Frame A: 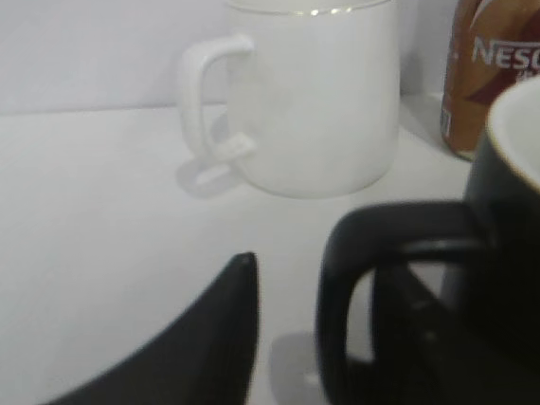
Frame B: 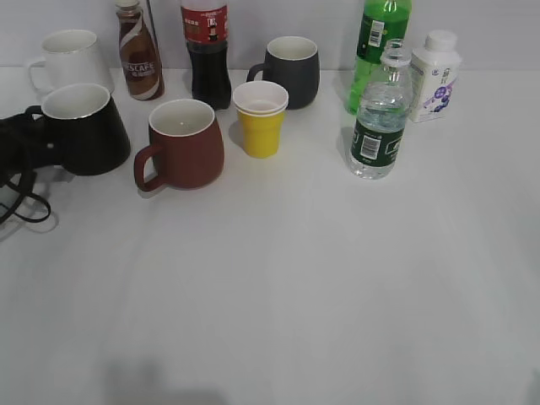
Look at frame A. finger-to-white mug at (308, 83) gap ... 103 mm
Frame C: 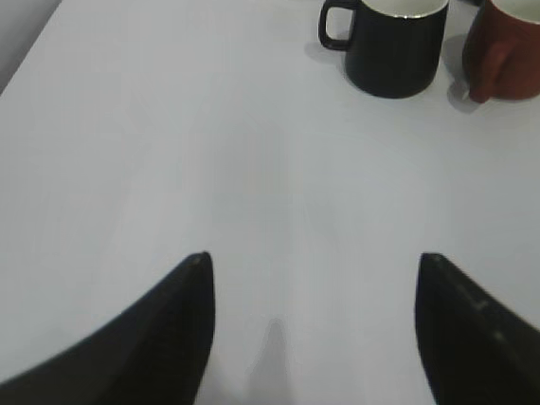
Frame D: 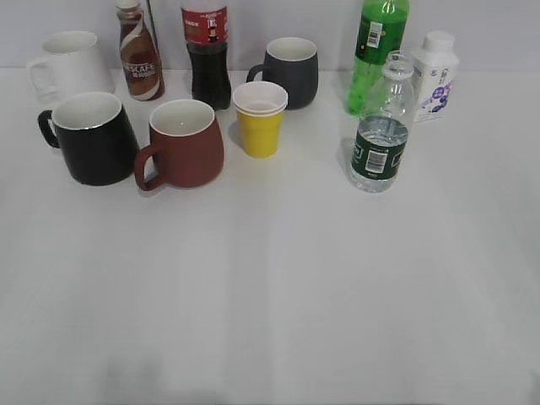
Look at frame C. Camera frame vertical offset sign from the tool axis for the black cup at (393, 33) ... Up
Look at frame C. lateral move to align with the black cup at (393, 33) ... Right by 73 mm
